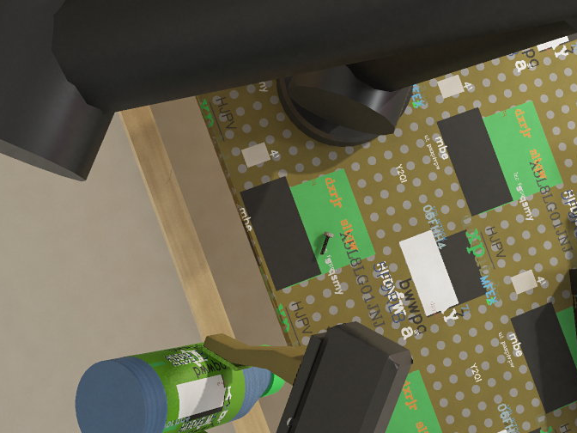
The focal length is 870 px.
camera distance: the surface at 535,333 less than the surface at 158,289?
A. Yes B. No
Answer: A. Yes
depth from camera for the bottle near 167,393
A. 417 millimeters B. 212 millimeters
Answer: A. 417 millimeters
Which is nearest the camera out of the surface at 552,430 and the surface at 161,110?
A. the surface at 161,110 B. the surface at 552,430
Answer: B. the surface at 552,430
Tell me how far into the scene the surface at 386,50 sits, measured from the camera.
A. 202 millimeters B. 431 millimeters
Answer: B. 431 millimeters
